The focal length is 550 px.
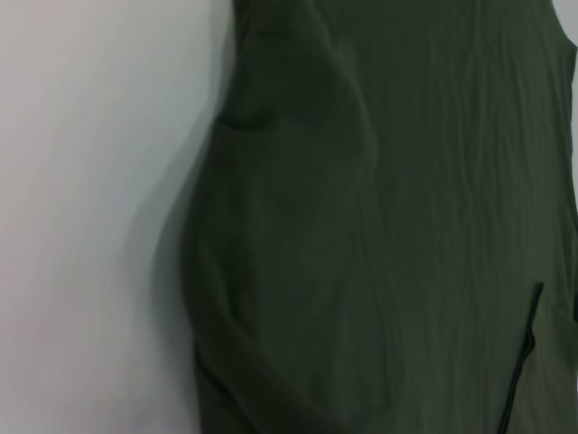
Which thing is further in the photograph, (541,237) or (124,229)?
(541,237)

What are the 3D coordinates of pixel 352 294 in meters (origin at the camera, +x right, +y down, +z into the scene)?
(0.033, 0.035, 0.260)

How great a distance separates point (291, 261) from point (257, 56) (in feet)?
0.28

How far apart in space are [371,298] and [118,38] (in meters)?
0.17

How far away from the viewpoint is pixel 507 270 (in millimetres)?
422

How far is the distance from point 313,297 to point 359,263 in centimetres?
4.2

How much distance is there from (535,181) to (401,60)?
9.46 inches

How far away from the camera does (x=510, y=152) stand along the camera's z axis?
0.47 meters

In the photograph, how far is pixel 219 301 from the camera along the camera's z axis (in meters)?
0.20

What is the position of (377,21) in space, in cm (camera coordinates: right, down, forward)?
(5.5, -11.6, 32.3)

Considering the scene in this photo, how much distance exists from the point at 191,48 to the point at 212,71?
0.039 feet

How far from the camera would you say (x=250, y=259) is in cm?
20.7

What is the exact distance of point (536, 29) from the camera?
59.1 cm

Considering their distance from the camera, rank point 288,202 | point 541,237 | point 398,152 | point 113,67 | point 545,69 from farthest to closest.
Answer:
point 545,69
point 541,237
point 398,152
point 288,202
point 113,67

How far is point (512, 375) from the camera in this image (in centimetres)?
40.3

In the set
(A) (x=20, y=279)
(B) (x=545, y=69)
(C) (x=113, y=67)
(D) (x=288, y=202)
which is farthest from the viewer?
(B) (x=545, y=69)

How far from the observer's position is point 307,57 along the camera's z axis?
0.748ft

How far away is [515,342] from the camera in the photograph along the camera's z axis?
0.41 m

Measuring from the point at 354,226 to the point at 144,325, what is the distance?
0.12m

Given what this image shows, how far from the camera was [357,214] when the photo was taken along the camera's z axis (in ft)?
0.89

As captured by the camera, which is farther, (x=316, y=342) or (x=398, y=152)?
(x=398, y=152)

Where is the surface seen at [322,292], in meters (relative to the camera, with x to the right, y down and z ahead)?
(0.018, 0.032, 0.241)

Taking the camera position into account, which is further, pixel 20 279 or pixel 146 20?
pixel 146 20
